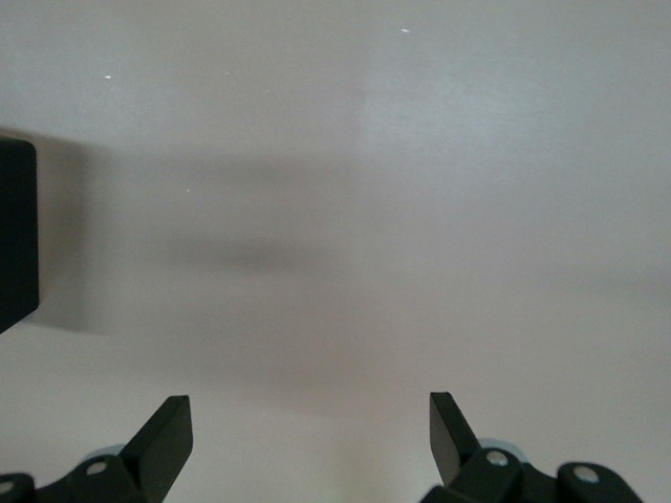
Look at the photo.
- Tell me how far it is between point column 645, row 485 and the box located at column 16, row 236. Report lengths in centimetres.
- approximately 88.5 cm
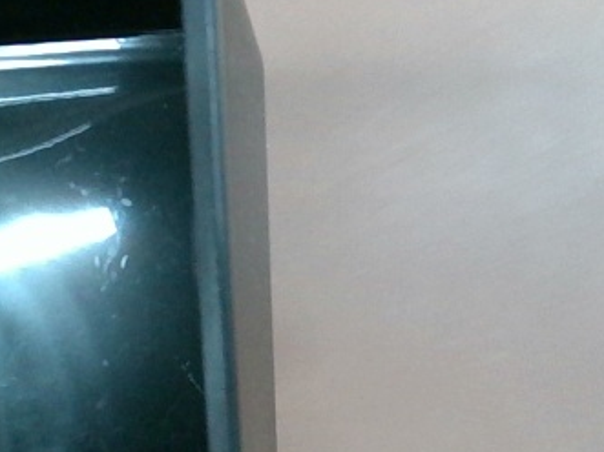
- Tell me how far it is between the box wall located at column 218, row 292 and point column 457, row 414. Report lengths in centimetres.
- approximately 26.2 cm
